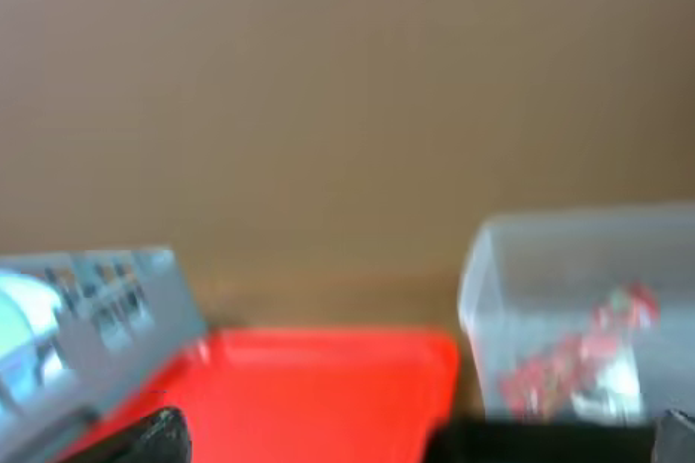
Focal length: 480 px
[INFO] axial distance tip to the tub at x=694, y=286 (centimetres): 31.1
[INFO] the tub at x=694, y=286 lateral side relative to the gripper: right
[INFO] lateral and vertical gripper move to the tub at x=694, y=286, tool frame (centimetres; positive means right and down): (24.3, 13.4)
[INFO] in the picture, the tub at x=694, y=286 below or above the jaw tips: above
